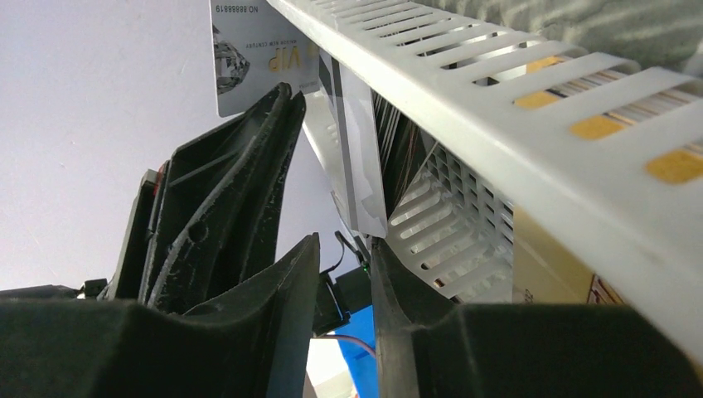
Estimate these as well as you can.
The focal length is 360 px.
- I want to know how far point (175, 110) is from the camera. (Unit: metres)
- 0.671 metres
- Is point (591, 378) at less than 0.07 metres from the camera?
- Yes
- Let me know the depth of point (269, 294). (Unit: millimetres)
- 83 millimetres
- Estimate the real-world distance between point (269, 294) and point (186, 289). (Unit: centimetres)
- 9.3 centimetres
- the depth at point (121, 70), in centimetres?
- 62.5 centimetres
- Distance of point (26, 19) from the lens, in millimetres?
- 567 millimetres
